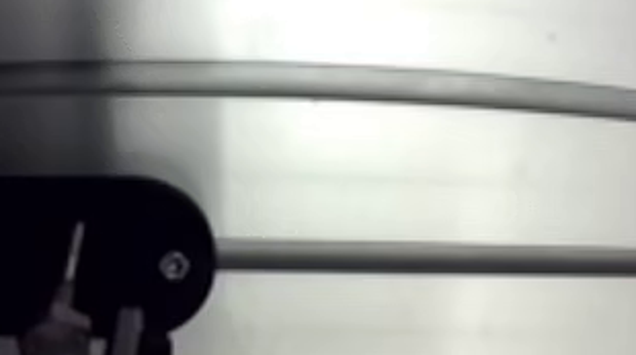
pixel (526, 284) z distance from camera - 24 cm.
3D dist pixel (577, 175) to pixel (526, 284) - 4 cm.
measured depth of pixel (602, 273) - 24 cm.
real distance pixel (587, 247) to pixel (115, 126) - 15 cm.
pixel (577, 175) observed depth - 23 cm.
